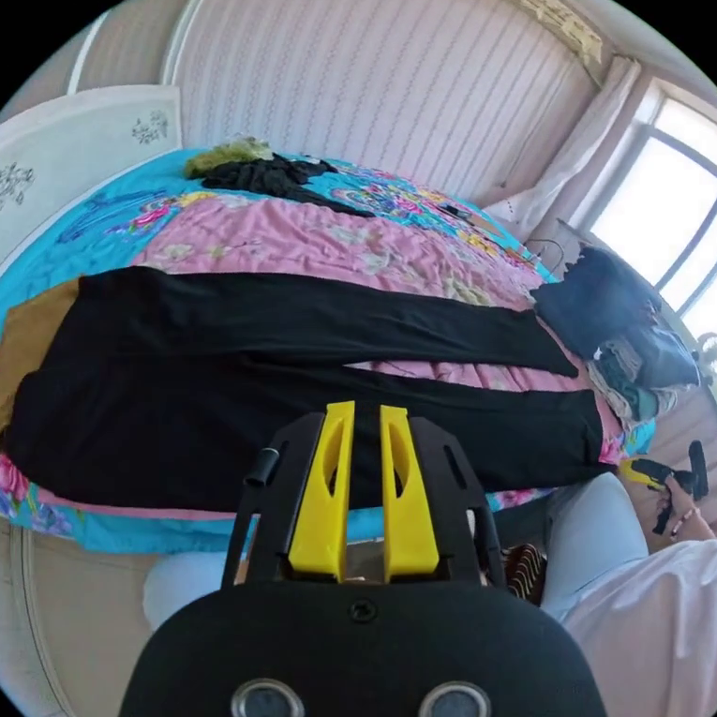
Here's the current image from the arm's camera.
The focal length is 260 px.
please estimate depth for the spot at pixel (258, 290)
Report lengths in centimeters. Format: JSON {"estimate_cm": 44.5}
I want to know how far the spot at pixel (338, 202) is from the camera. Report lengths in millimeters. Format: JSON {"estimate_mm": 920}
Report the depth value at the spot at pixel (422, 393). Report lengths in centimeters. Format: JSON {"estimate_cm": 40.0}
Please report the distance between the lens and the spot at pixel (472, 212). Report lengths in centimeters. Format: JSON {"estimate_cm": 173.8}
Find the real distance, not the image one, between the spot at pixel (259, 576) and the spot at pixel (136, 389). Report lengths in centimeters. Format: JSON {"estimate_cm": 33.0}
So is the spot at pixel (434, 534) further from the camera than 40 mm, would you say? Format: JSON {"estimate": true}
